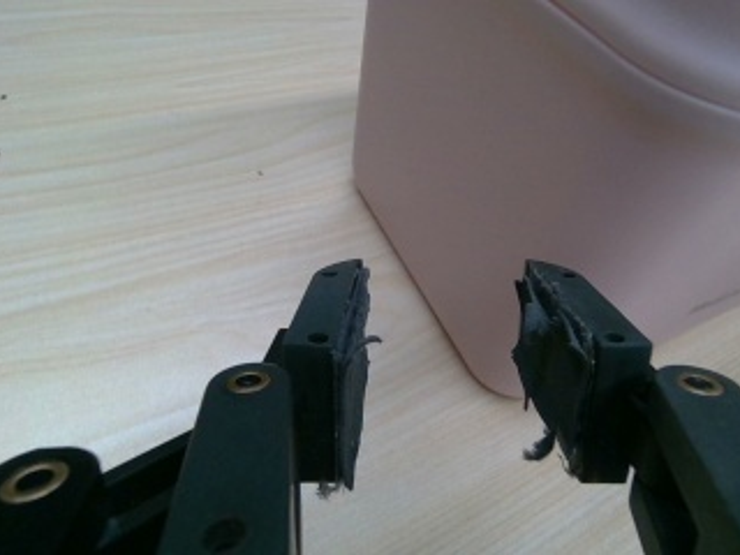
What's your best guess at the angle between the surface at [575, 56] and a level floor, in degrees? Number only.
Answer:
80
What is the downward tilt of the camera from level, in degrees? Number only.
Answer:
50
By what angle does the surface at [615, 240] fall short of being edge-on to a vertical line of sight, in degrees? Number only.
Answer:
2
